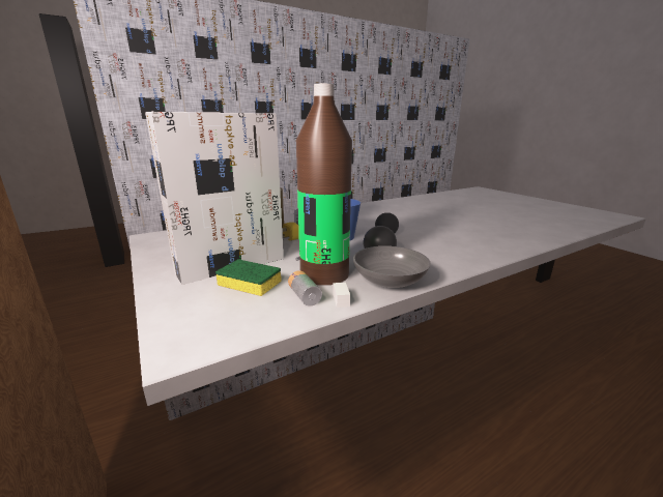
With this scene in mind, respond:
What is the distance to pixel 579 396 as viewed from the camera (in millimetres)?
1306

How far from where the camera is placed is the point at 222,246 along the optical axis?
58.9 cm

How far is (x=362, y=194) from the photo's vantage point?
131.2 centimetres

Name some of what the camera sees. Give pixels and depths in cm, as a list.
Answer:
- block [341,294]: 49.6 cm
- sponge [249,276]: 53.6 cm
- bowl [391,265]: 62.3 cm
- bottle [324,191]: 50.9 cm

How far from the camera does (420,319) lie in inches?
69.31

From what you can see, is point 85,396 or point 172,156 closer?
point 172,156

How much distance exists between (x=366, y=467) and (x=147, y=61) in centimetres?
129.5

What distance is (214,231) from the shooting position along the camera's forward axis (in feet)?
1.880

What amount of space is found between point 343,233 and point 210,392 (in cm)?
100.7

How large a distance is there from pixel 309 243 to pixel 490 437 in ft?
3.432

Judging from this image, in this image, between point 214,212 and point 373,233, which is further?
point 373,233

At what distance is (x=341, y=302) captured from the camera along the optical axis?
499 millimetres

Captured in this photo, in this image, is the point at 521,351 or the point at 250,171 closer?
the point at 250,171

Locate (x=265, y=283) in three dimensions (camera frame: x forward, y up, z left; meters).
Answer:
(0.533, -0.055, 0.105)

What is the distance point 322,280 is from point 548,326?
5.525 ft

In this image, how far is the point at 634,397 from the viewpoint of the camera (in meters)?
1.302

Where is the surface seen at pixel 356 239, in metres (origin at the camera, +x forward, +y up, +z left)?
(0.785, 0.021, -0.060)

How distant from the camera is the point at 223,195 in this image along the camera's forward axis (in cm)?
56.3
